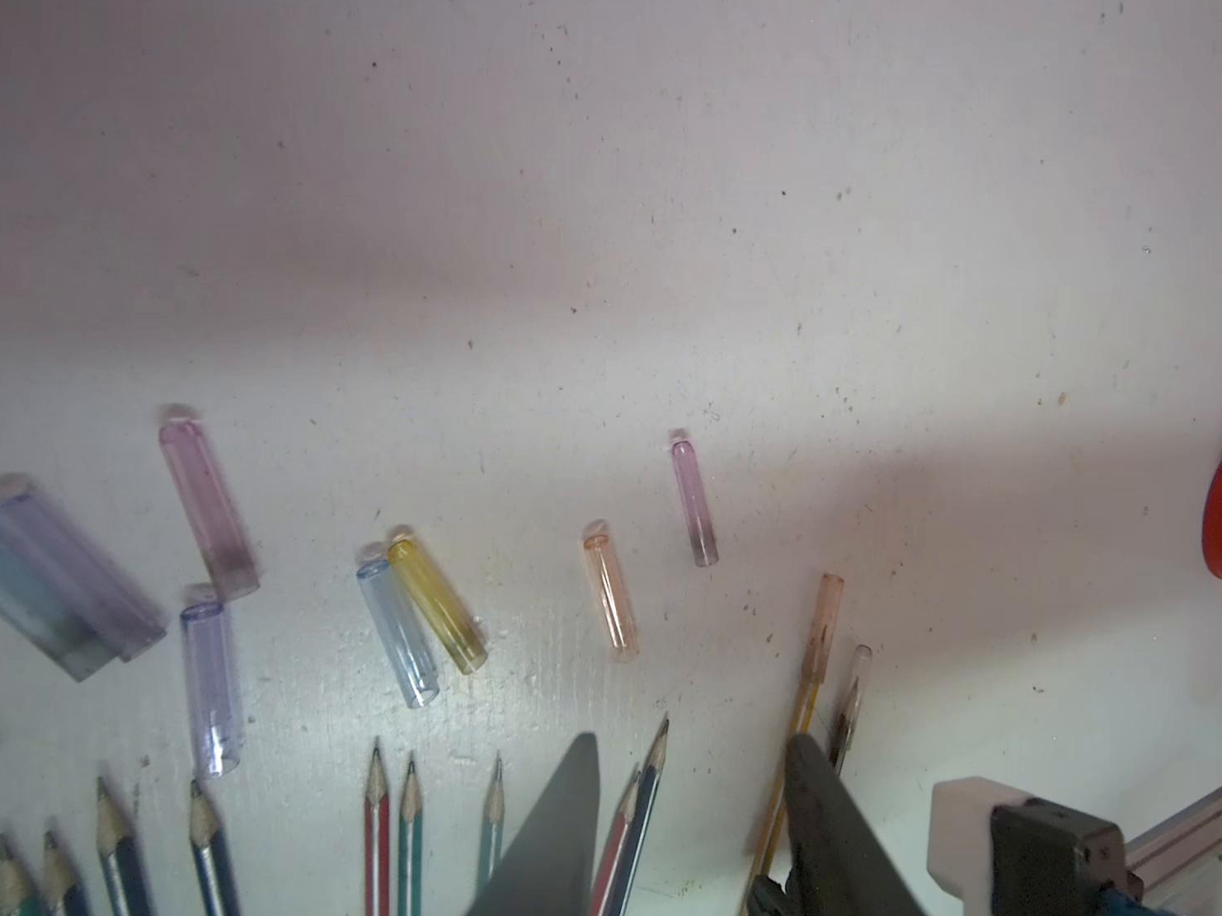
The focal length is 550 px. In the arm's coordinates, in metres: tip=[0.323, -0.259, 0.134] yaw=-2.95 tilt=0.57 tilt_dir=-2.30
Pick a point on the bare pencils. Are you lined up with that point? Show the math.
Bare pencils: pixel (378, 845)
Going straight down, the gripper lands at: (542, 564)
Offset right in the picture ≈ -0.058 m
Offset up in the picture ≈ -0.084 m
Picture right, in the arm's axes = (cos(yaw), sin(yaw)) = (cos(-2.95), sin(-2.95)) = (-0.982, -0.190)
Picture up, in the arm's axes = (-sin(yaw), cos(yaw)) = (0.190, -0.982)
Move = offset right · picture right + offset up · picture up = -0.058 · (-0.982, -0.190) + (-0.084) · (0.190, -0.982) = (0.041, 0.094) m
New position = tip + move = (0.323, -0.259) + (0.041, 0.094) = (0.364, -0.165) m
Distance to move = √(0.041² + 0.094²) = 0.103 m
Lined up (within 0.02 m)? 0.103 ≥ 0.02, so no
